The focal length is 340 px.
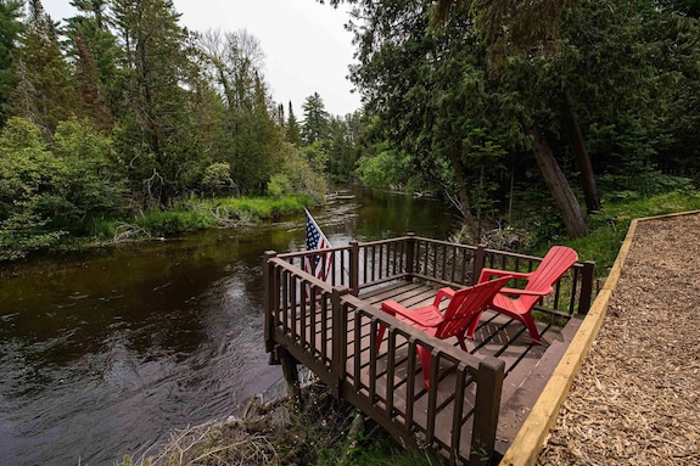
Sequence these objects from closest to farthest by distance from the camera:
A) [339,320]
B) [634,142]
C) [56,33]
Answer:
1. [339,320]
2. [634,142]
3. [56,33]

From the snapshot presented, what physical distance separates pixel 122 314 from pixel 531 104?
8.54 meters

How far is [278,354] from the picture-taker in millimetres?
3652

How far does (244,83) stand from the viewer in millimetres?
20007

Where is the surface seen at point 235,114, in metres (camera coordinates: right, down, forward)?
(-6.19, -6.44, 18.67)

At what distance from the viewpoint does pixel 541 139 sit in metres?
7.35

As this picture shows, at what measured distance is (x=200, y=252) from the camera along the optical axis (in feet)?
35.1

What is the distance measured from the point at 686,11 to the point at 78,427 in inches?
730

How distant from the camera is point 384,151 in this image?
40.1 ft

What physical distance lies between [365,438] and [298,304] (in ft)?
4.34

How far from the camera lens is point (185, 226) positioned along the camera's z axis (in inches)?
537

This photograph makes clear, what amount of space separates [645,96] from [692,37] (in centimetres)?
184

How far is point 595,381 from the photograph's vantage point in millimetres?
1982

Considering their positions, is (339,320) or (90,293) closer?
(339,320)

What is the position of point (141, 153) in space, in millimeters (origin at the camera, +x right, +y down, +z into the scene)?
(-7931, -3028, 13265)

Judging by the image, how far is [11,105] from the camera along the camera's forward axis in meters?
15.8

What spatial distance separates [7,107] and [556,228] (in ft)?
70.6

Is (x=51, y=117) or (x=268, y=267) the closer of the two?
(x=268, y=267)

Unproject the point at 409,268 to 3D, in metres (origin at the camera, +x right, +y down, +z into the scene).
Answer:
(0.89, 0.52, 4.90)

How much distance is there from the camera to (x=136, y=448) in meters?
3.50

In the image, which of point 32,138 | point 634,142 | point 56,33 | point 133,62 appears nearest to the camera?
point 634,142

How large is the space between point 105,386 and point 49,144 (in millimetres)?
11631
